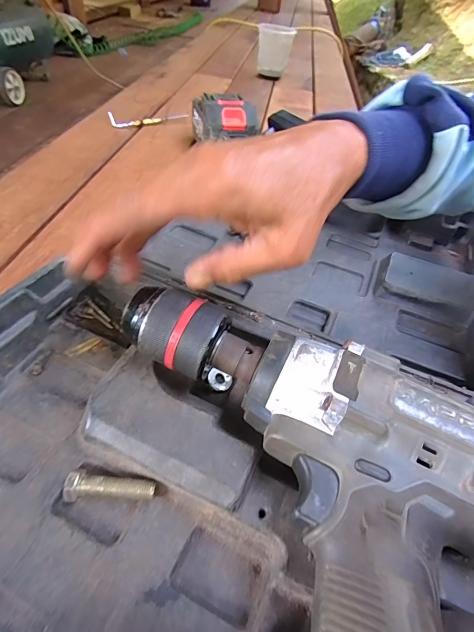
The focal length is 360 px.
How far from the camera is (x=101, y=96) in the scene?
5.954ft

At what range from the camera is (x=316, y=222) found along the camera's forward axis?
18.2cm

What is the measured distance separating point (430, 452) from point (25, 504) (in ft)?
0.639

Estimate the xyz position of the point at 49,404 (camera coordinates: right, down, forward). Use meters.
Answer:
(-0.114, 0.054, 0.216)

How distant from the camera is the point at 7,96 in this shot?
1.566m

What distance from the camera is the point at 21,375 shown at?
0.754 feet

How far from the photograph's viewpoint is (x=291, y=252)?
0.181 meters

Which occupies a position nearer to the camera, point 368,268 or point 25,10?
point 368,268

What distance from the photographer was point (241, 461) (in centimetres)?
18.1

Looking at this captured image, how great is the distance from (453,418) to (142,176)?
42.3 centimetres

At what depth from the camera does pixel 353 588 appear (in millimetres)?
127

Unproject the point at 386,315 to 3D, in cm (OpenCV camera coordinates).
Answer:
(12.5, -0.1, 30.3)

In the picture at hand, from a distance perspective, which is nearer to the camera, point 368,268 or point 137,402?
point 137,402

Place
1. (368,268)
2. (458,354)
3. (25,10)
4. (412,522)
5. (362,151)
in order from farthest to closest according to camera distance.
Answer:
(25,10)
(368,268)
(458,354)
(362,151)
(412,522)

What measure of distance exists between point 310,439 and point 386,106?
0.202m

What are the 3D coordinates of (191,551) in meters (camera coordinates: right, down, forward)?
(-0.023, 0.117, 0.177)

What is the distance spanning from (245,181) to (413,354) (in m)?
0.194

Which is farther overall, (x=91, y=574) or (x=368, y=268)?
(x=368, y=268)

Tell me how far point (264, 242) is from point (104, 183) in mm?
322

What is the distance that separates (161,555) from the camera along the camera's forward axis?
0.170 meters

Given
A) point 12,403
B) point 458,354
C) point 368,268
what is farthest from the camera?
point 368,268

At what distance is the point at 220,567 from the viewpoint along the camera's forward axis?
0.175m

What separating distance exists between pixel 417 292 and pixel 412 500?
0.201 meters
